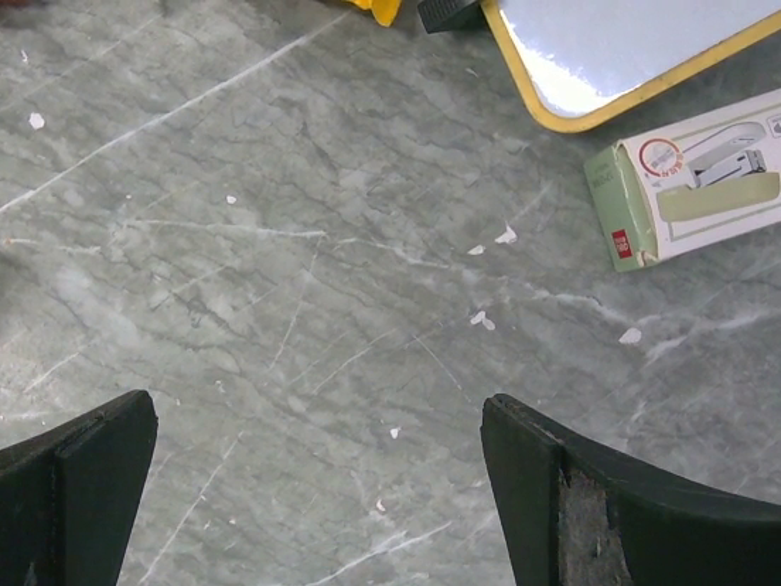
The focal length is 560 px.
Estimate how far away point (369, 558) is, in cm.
26.8
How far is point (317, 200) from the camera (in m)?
0.262
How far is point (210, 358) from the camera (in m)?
0.263
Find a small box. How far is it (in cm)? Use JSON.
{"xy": [682, 187], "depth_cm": 22.8}
